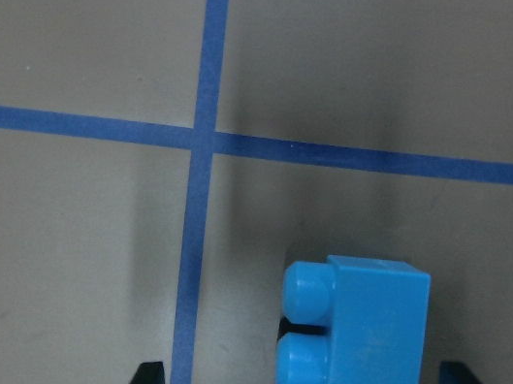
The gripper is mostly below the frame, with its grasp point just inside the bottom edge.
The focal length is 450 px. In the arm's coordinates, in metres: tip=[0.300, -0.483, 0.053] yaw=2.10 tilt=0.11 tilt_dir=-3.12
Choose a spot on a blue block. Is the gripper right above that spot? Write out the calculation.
Blue block: pixel (359, 369)
Spot straight below the gripper: (296, 343)
Gap right in the picture ≈ 0.025 m
Gap up in the picture ≈ -0.009 m
Picture right, in the arm's axes = (cos(yaw), sin(yaw)) = (cos(2.10), sin(2.10)) = (-0.505, 0.863)
Picture up, in the arm's axes = (-sin(yaw), cos(yaw)) = (-0.863, -0.505)
Move = gap right × picture right + gap up × picture up = 0.025 × (-0.505, 0.863) + (-0.009) × (-0.863, -0.505) = (-0.005, 0.026) m
Goal = tip + move = (0.300, -0.483) + (-0.005, 0.026) = (0.295, -0.457) m
Length of the move = √((-0.005)² + 0.026²) = 0.026 m
Lined up (within 0.02 m)? 0.026 ≥ 0.02, so no
